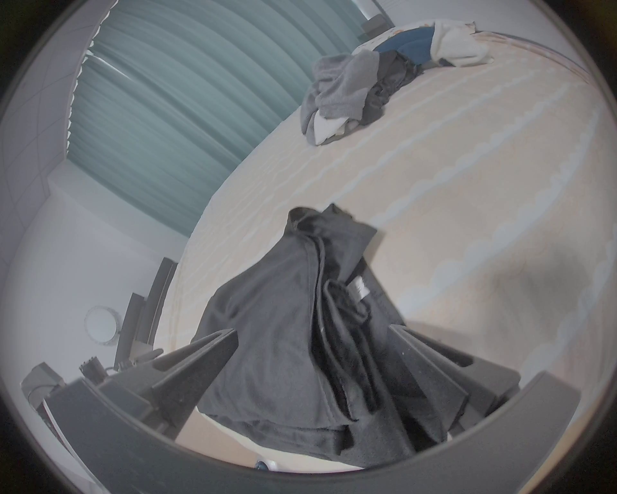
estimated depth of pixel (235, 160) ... 148.3 cm
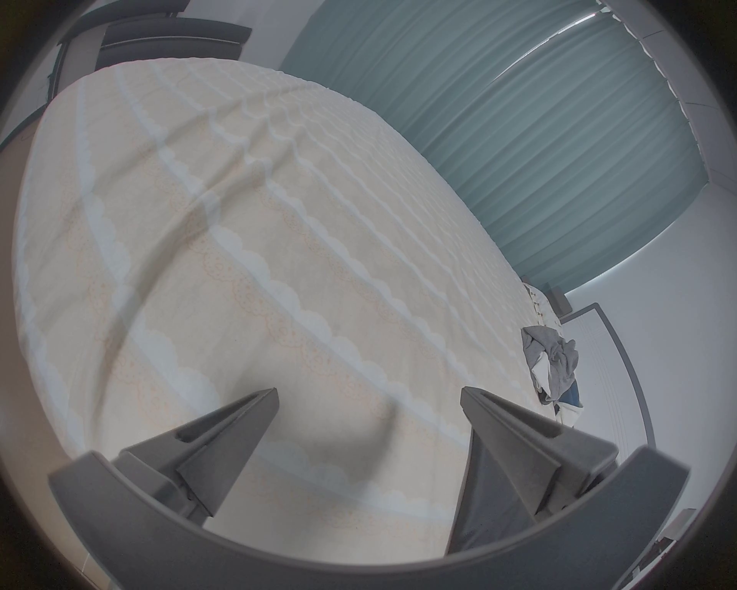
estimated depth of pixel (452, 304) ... 27.3 cm
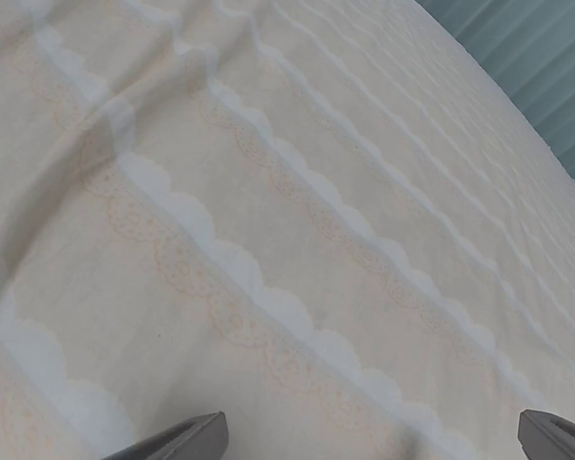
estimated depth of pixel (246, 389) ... 10.9 cm
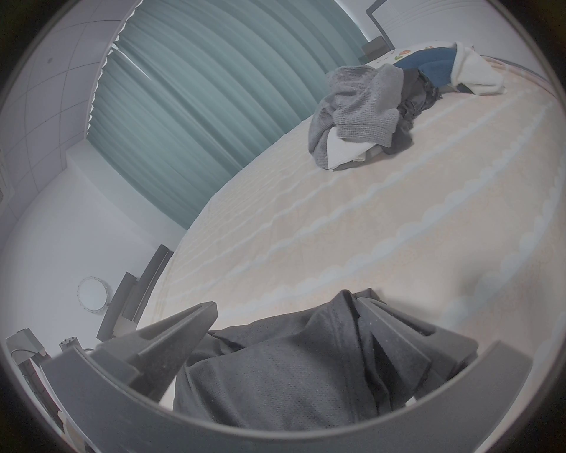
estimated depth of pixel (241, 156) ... 148.8 cm
